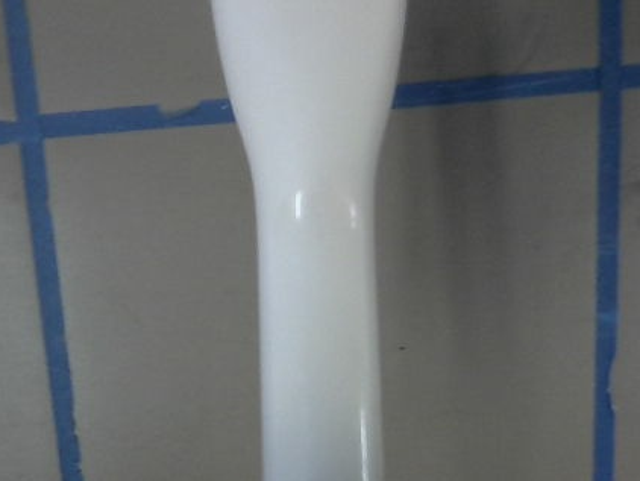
Check whether the distance from the camera to the surface at (420, 260) exceeds 50 cm. Reply YES or NO. Answer: NO
How much further from the camera does the surface at (483, 202) appear to be than the surface at (270, 255)? Tell me briefly. Answer: Looks like 17.6 cm.
Along the viewing direction, how far away is the surface at (455, 466)? Tell me briefly. Answer: Looks like 32.7 cm.
Checking: how far is the surface at (492, 213) from my camera right now? Tell me briefly. Answer: Depth: 31.3 cm.
What depth does the camera see the surface at (498, 452) at? Tell me briefly. Answer: Its depth is about 32.8 cm.
How far does the camera sit from the surface at (372, 302)? Tell me briefly. Answer: Roughly 13.7 cm.
What distance is there between the surface at (483, 202) and the surface at (492, 213)? Tell me briefly. Answer: They're about 0.6 cm apart.
How far off is the surface at (270, 255) from the surface at (498, 452)? Tell me briefly. Answer: About 23.4 cm apart.
